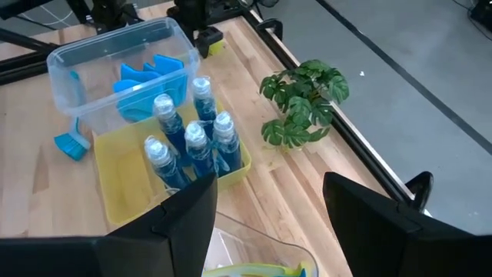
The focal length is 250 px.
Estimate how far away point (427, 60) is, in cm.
190.5
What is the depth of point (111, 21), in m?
0.630
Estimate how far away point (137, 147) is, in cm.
53.3
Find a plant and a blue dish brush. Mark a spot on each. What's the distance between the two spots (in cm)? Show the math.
Plant: pixel (317, 87), depth ≈ 49.5 cm
Blue dish brush: pixel (72, 143), depth ≈ 50.7 cm
Gap across the image ≈ 51.1 cm
Depth gap = 50.7 - 49.5 = 1.2 cm
Distance = sqrt(gap across the image^2 + depth gap^2) = sqrt(51.1^2 + 1.2^2) = 51.1 cm
